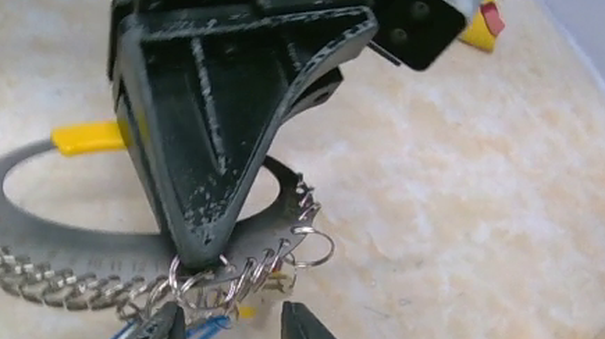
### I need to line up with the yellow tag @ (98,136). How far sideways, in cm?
Left: 5.9cm

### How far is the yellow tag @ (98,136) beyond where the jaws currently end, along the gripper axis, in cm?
9.7cm

